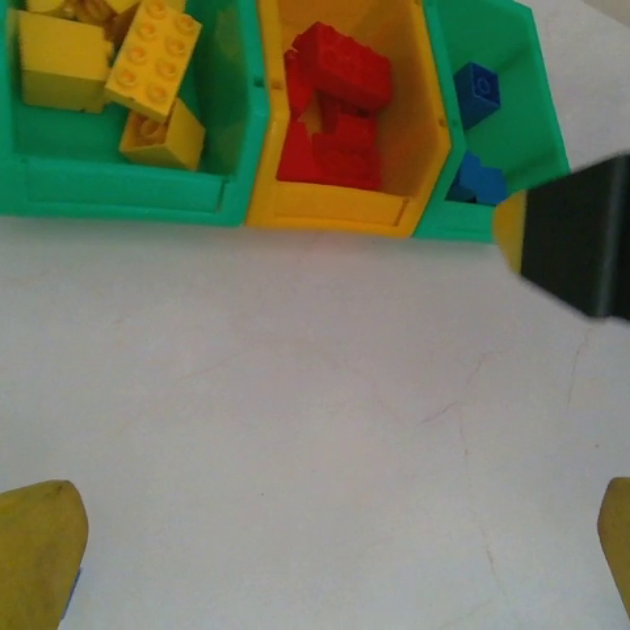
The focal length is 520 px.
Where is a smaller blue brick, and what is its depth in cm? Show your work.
Position in the image: (477, 84)
Edge pixels: (473, 63), (483, 119)
Apparent span = √((483 − 473)² + (119 − 63)²) = 57 px
Actual span ≈ 4.4 cm
Distance from the camera = focal length × actual span / apparent span = 520 × 4.4 / 57 = 40.1 cm
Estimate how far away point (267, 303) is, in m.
0.318
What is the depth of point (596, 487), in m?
0.437
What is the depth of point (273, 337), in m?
0.316
